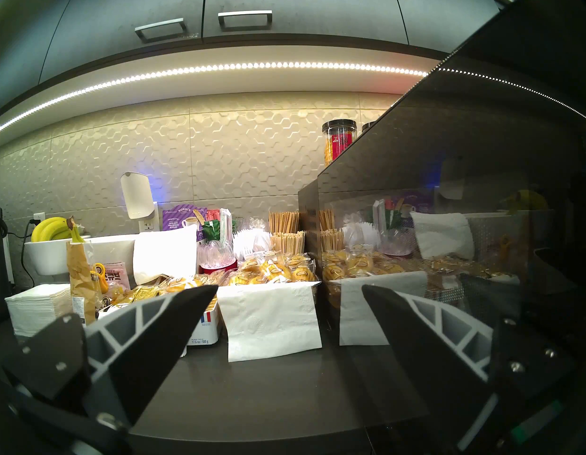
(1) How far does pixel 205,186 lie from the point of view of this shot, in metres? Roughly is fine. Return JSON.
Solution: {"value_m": 0.76}
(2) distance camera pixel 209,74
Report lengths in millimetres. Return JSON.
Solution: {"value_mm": 590}
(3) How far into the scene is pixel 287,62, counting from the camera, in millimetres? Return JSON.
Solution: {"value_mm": 562}
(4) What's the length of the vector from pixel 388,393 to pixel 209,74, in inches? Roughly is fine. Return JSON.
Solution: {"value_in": 32}
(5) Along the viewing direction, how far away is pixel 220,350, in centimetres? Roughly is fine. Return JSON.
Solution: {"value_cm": 39}
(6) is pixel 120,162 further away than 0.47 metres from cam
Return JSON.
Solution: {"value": true}
